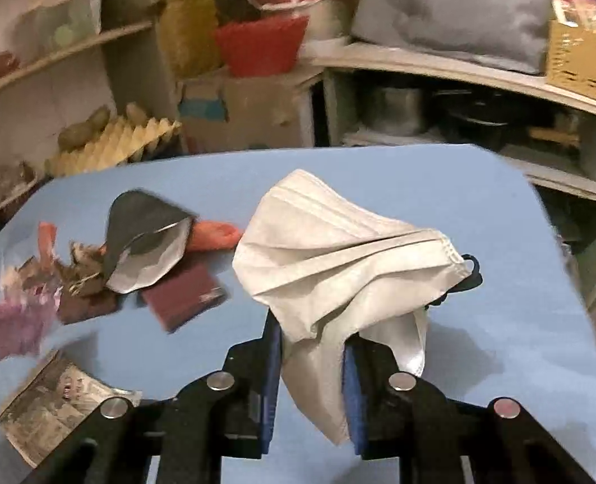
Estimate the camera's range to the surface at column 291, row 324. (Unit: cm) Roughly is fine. About 11 cm.
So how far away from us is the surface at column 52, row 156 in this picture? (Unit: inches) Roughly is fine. Roughly 29 in from the viewpoint.
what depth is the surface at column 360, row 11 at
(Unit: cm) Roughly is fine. It's about 74 cm away.
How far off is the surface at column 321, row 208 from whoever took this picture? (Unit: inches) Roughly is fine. 5 in.
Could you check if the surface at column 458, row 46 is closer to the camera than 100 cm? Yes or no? yes
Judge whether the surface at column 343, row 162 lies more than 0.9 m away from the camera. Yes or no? no
